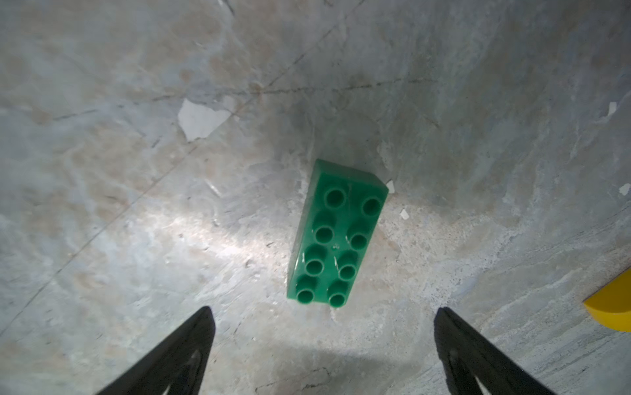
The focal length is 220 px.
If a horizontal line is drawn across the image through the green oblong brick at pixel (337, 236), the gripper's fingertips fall below it.
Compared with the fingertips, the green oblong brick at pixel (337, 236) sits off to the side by 0.006 metres to the right.
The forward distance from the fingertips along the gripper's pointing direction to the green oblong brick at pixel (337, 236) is 0.020 metres.
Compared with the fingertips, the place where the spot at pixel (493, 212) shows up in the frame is higher.
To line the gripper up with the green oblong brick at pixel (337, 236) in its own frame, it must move 0.027 metres up.
